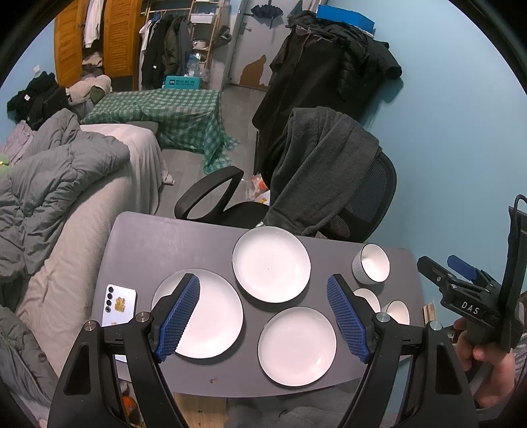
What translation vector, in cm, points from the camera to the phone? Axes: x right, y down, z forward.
(-27.6, 14.6, 29.5)
